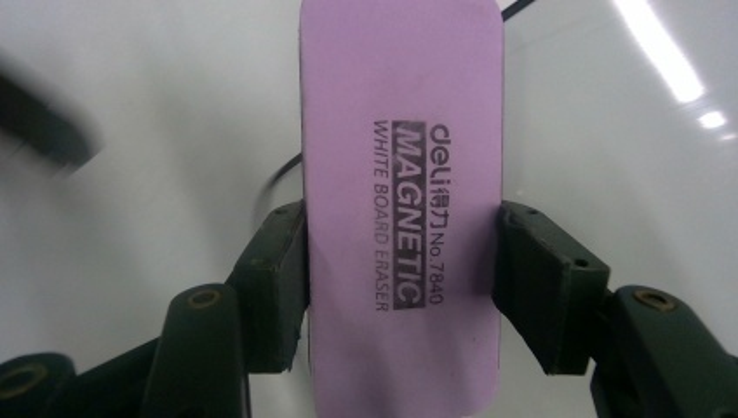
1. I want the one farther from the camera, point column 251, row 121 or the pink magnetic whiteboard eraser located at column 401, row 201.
It would be point column 251, row 121.
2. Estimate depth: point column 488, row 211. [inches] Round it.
4 in or so.
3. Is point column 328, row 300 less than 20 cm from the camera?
yes
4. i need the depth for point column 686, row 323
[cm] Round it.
Roughly 6 cm.
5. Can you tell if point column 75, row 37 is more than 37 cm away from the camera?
no
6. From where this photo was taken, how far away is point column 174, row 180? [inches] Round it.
Estimated at 7 in.
